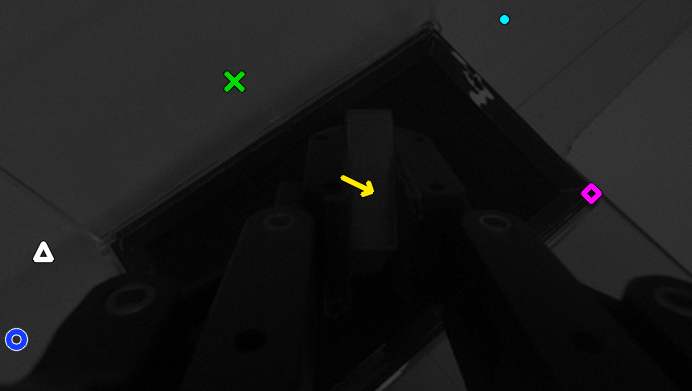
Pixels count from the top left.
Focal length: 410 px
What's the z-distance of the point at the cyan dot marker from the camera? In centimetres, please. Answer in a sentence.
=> The camera is 17.2cm from the point at the cyan dot marker.
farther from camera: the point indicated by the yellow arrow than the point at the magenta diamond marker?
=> No
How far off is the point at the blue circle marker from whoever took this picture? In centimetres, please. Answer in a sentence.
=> The camera is 12.5cm from the point at the blue circle marker.
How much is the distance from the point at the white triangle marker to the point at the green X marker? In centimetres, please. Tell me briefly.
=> 8.9cm or so.
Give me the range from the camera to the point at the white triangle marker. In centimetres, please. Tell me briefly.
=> 13.4cm, roughly.
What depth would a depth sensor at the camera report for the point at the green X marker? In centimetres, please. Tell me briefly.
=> Somewhere near 15.7cm.
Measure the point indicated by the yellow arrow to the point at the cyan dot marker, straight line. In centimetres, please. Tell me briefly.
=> roughly 11.5cm
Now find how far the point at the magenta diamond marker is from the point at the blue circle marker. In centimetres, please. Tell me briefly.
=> approx 19.0cm
